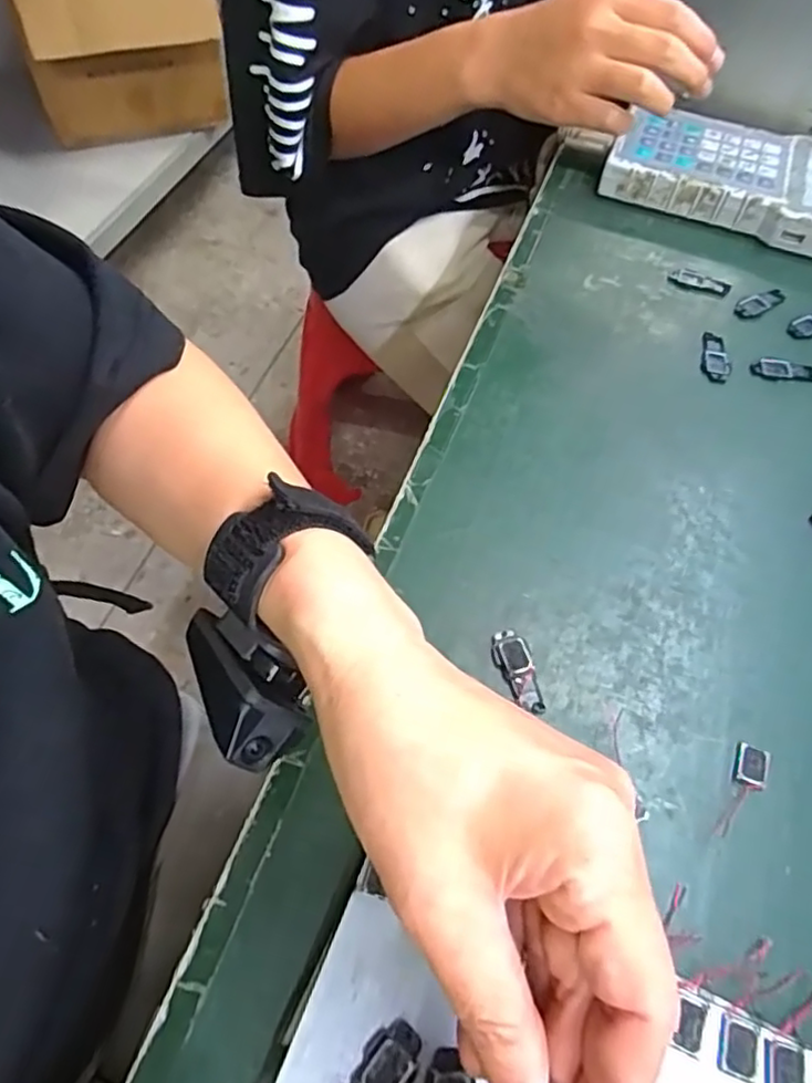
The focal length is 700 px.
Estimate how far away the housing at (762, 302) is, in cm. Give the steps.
Edge pixels: (733, 314), (785, 294)
Physical span ≈ 3.7 cm
Apparent span = √((785 - 733)² + (314 - 294)²) = 56 px
Distance from the camera = focal length · physical span / apparent span = 700 · 3.7 / 56 = 46.2 cm
